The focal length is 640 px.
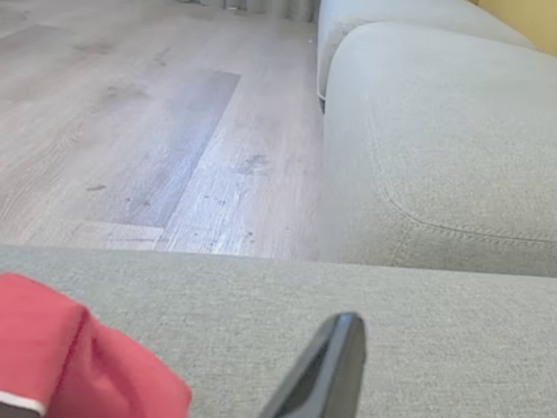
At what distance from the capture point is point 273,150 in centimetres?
166.9

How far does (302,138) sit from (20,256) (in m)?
1.42

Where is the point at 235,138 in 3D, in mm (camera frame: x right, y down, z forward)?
(-92, -169, 1712)

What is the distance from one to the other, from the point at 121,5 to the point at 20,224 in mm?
2135

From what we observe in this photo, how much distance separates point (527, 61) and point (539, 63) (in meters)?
0.03

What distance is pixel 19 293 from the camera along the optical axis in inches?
8.11

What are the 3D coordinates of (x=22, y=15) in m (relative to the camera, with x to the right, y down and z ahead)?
(-0.863, -0.676, 2.728)

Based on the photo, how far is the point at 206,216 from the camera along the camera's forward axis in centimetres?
129.5

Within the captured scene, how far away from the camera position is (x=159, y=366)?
0.22m

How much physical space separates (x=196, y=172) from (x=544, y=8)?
1.07 m

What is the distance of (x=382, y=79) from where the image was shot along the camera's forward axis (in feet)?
3.17

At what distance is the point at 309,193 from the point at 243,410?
120.2 cm

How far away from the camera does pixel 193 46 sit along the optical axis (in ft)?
8.49

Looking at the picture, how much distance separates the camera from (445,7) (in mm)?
1941

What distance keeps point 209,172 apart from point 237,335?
3.993 ft

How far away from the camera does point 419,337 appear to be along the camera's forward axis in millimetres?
297

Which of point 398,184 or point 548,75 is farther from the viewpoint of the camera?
point 548,75

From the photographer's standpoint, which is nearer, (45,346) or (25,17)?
(45,346)

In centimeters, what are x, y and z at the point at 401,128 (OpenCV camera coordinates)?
(13.7, -9.3, 74.0)

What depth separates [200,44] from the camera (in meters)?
2.65

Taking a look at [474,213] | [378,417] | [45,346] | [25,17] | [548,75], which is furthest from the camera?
[25,17]

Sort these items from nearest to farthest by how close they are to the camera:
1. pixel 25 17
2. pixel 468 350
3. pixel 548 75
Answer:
pixel 468 350, pixel 548 75, pixel 25 17
